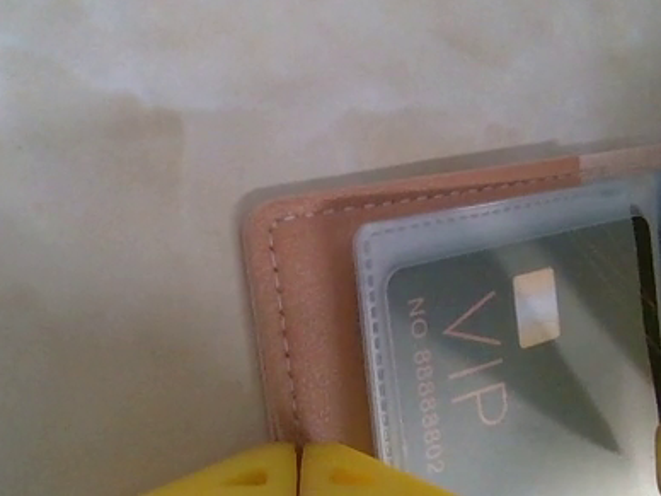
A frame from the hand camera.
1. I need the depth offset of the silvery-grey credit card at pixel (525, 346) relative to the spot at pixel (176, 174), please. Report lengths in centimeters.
2.1 cm
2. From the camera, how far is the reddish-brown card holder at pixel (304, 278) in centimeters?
9.5 cm
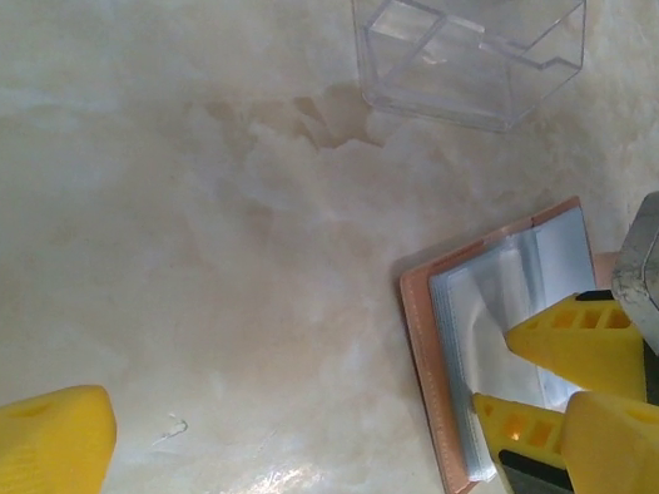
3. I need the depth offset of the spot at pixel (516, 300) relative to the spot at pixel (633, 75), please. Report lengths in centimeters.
-14.3 cm
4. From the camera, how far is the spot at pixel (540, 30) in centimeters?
30.5 cm
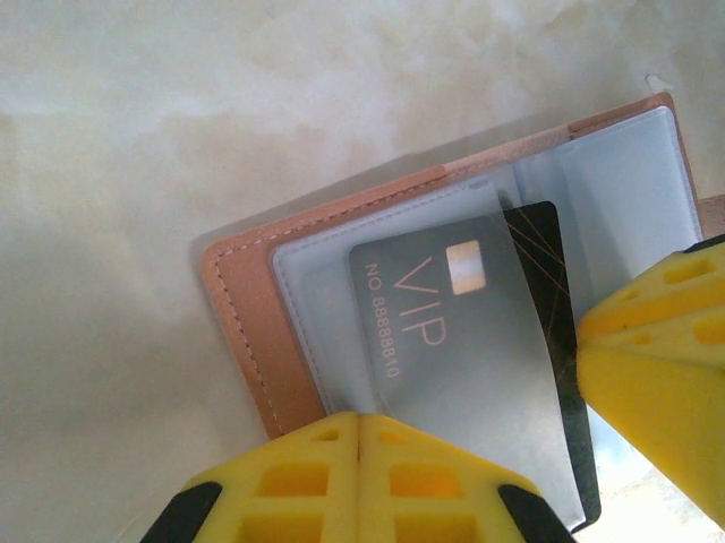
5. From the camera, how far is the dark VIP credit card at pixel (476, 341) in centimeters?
10.3 cm
